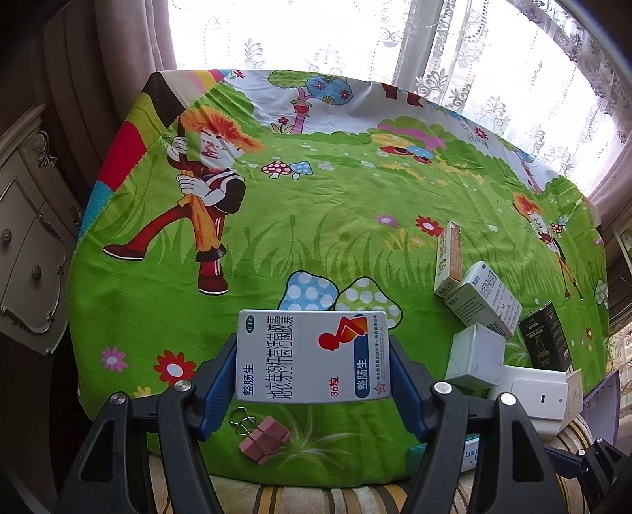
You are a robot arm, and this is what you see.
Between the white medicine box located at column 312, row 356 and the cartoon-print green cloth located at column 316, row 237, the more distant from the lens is the cartoon-print green cloth.
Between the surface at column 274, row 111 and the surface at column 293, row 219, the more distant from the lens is the surface at column 274, row 111.
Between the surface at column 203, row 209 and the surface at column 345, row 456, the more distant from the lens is the surface at column 203, row 209.
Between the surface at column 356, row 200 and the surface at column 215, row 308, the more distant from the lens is the surface at column 356, row 200.
